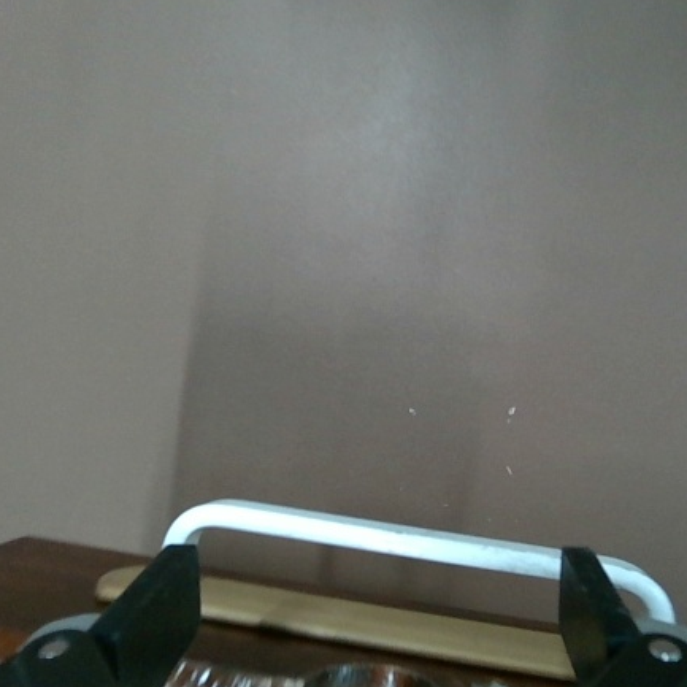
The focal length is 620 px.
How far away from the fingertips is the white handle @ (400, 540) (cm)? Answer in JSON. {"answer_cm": 7.2}
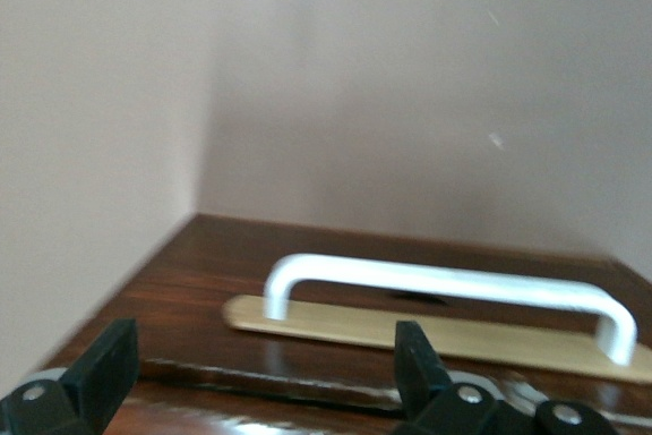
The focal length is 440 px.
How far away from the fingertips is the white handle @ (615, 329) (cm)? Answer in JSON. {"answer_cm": 16.5}
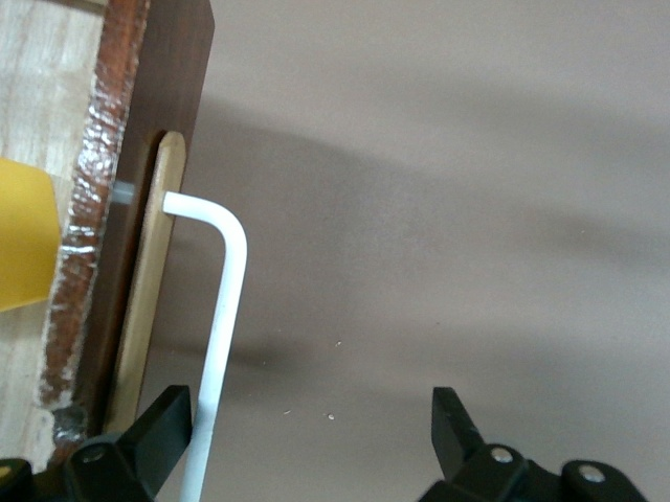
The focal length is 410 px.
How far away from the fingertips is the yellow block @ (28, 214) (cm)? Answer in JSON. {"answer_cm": 14.3}
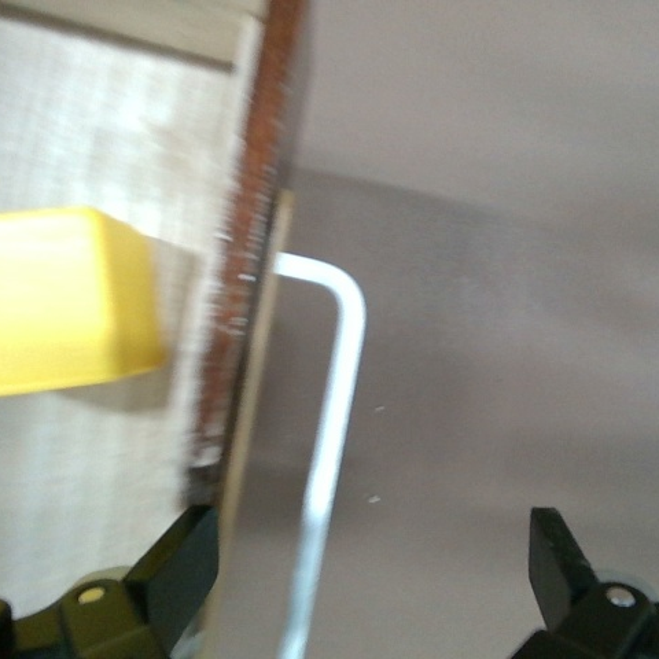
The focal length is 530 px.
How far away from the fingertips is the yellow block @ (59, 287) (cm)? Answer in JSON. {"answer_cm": 12.5}
